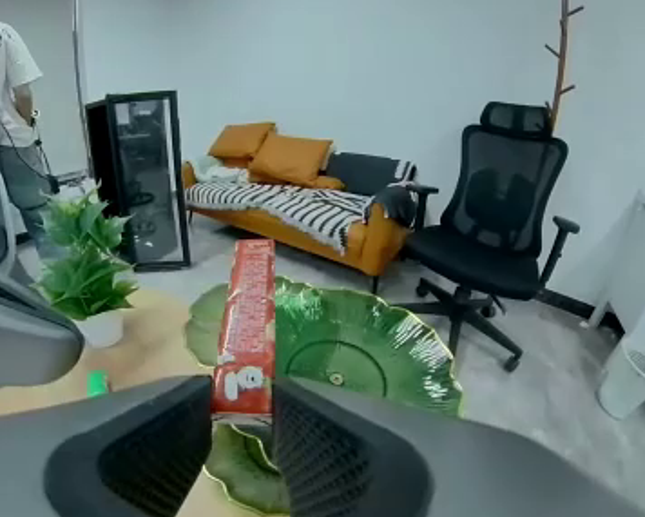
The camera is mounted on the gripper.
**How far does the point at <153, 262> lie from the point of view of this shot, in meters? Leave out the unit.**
1.49

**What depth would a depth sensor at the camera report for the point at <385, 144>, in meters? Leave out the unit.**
1.79

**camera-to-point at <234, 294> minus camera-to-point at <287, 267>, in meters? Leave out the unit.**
-1.58

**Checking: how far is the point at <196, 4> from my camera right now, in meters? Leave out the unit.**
1.87

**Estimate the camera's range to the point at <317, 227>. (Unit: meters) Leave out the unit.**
1.45

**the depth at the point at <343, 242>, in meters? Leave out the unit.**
1.40

